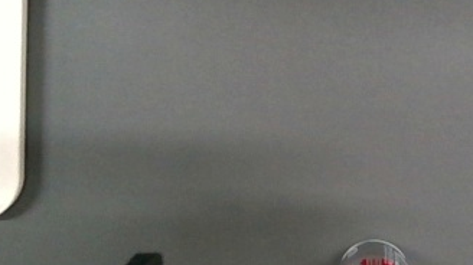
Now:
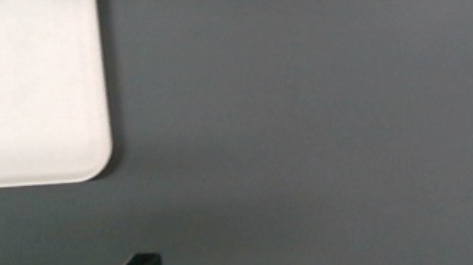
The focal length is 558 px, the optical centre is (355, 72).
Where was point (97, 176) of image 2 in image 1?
[0, 215]
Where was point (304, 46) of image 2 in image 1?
[276, 85]
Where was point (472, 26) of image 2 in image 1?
out of view
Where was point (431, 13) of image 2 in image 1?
[443, 61]
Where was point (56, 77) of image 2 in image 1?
out of view
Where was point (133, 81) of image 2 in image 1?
[59, 103]
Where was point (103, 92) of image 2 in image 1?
[20, 113]
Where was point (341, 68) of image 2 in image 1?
[319, 118]
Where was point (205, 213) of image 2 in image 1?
out of view
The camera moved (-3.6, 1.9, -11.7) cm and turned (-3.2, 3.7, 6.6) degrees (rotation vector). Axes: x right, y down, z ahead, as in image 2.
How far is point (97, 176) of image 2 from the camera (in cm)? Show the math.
In image 1: (0, 215)
Lens distortion: too large to triangulate
Depth ≈ 51.4 cm
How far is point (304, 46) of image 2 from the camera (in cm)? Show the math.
In image 1: (276, 85)
Lens distortion: small
With the camera's turn undone = (276, 85) rotated by (3.2, -3.7, -6.6) degrees = (239, 65)
Parallax in x = 239 - 304 = -65 px
Pixels from centre = 239 - 355 = -116 px
Depth = (focal length × move right - pixels from centre × move ahead) / parallax = (558 × (-3.6) - (-116) × (-11.7)) / (-65) = (-2008.8 - 1357.2) / (-65) = -3366 / (-65) = 51.8 cm
